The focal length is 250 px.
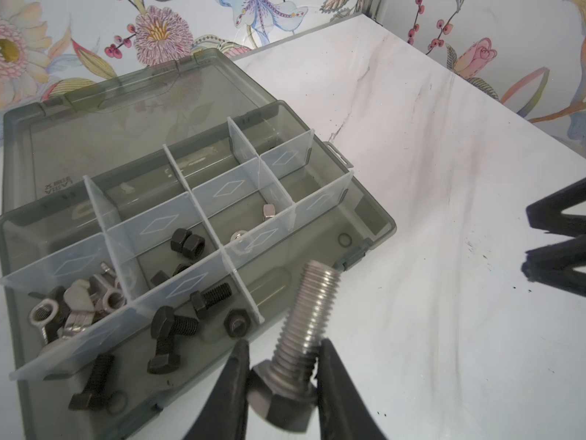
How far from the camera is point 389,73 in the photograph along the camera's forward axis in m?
0.430

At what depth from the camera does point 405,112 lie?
387 mm

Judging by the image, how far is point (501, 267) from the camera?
0.922 ft

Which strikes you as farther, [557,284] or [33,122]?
[33,122]

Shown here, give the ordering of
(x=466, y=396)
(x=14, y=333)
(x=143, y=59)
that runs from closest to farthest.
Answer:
(x=14, y=333)
(x=466, y=396)
(x=143, y=59)

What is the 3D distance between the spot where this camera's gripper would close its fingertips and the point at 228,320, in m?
0.138

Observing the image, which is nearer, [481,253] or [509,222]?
[481,253]

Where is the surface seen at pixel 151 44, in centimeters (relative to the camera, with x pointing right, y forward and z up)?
(-21.5, 35.9, 24.9)

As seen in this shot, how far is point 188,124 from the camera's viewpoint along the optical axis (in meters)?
0.331

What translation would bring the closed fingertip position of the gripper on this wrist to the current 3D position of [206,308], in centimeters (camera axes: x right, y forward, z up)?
(-7.1, 11.7, -2.3)

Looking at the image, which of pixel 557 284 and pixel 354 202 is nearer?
pixel 557 284

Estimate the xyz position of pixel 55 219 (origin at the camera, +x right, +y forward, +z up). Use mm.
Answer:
(-230, 231, 0)

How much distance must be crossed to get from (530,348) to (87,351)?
38.6cm

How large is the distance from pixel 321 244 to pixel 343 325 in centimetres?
7.8

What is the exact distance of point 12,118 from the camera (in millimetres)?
305

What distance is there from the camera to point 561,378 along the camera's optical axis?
23.6 centimetres

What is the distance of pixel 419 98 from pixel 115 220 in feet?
1.494

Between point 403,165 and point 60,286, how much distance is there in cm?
39.1

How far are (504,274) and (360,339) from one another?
0.587 ft

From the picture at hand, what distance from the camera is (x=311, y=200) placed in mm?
235

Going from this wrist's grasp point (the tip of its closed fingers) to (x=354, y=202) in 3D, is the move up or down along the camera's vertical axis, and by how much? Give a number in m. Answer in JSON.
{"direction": "up", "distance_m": 0.066}

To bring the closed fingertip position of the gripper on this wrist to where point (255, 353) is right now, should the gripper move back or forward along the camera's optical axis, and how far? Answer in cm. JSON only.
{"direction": "forward", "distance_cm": 12.3}

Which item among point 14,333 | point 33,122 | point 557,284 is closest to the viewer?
point 557,284

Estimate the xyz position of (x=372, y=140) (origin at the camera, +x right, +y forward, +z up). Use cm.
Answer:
(11.2, 35.3, 10.5)

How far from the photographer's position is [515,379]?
231 millimetres

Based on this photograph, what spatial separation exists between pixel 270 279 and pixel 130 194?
0.576 feet

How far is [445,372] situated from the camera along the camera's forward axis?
0.747 ft
